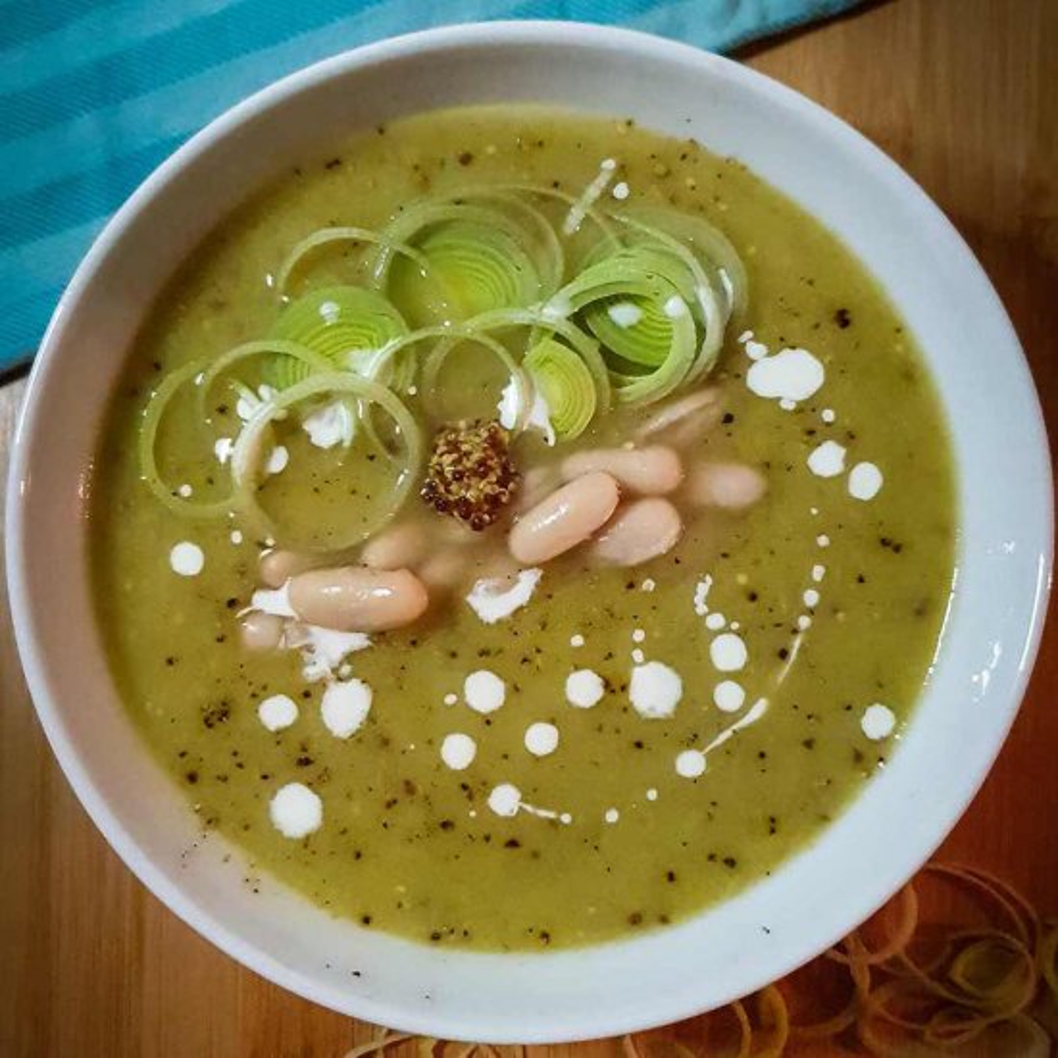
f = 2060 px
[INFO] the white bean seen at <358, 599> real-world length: 0.9 in
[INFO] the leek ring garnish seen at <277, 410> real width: 1.3 in
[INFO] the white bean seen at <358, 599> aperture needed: 0.4 in
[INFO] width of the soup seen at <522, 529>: 5.6 in
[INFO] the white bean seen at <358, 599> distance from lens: 13.2 in
